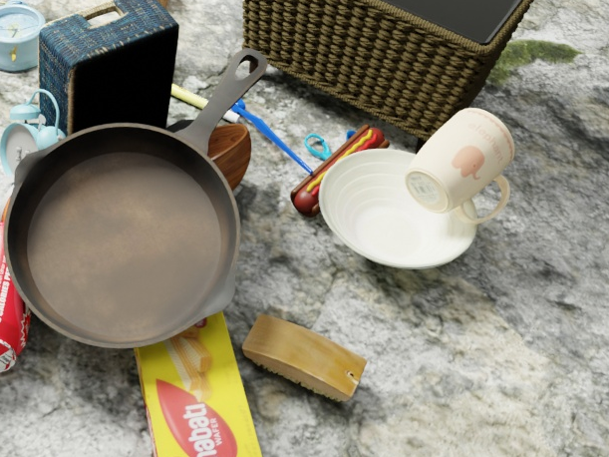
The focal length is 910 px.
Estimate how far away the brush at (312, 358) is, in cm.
90.8
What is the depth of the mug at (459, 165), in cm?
100.1
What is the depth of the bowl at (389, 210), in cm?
103.2
